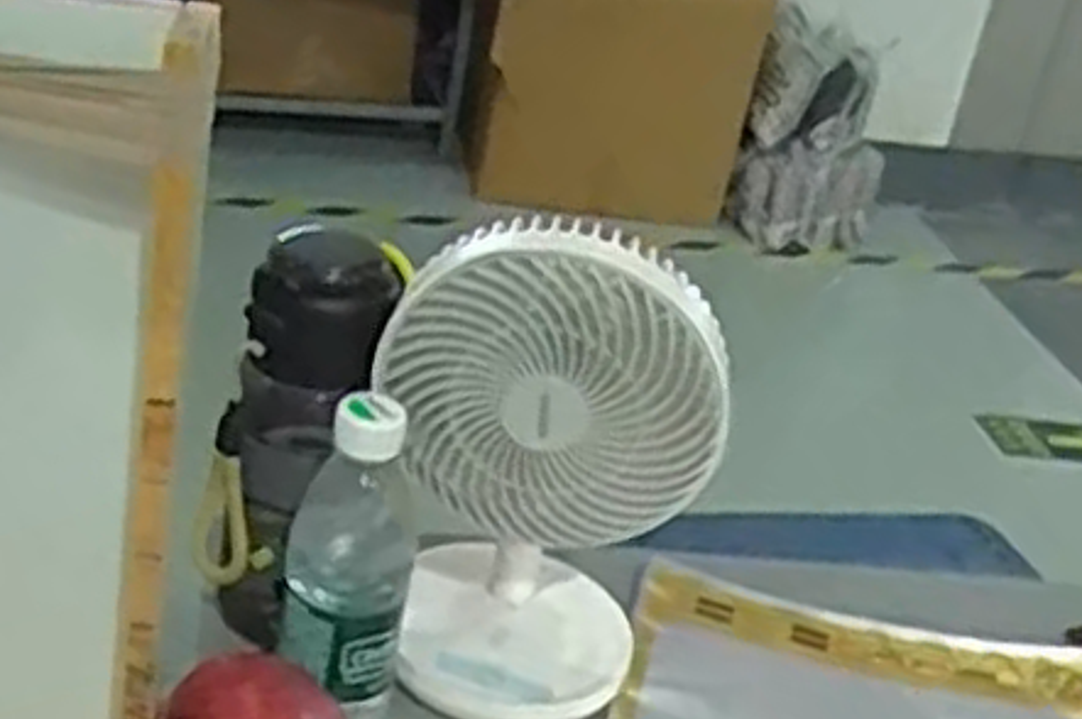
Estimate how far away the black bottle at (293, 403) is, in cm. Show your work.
Opposite edges: (361, 231), (219, 615)
True size ≈ 20.9 cm
Size in pixels = √((361 - 219)² + (615 - 231)²) = 409 px
Focal length ≈ 1530 px
Depth = focal length × true size / size in pixels = 1530 × 20.9 / 409 = 78.2 cm
